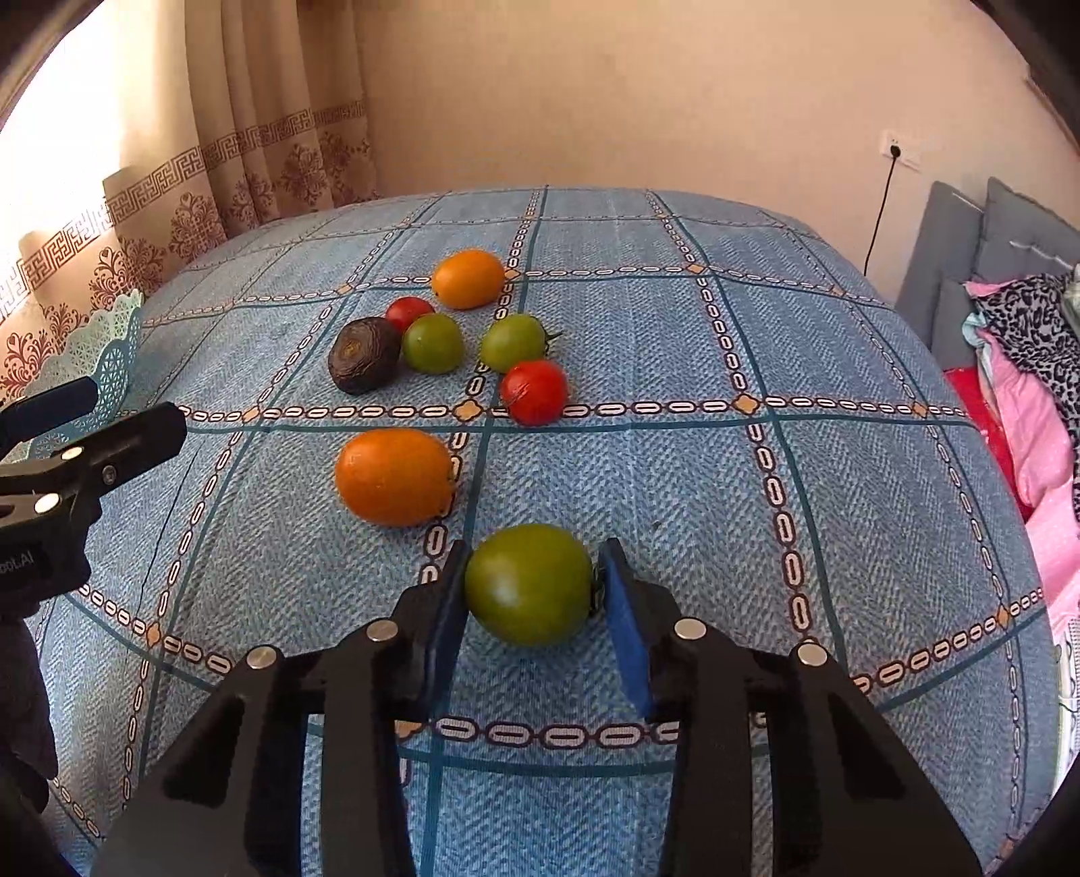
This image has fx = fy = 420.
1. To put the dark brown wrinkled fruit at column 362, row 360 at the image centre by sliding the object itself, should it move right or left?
right
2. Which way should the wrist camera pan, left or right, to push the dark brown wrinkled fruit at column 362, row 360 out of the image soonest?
right
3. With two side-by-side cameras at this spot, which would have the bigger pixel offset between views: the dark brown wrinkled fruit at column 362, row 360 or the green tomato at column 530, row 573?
the green tomato
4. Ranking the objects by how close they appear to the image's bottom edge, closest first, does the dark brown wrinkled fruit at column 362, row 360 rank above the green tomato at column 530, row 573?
no
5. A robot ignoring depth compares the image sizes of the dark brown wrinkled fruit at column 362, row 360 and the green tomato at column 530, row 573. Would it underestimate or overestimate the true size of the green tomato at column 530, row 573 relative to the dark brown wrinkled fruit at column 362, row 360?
overestimate
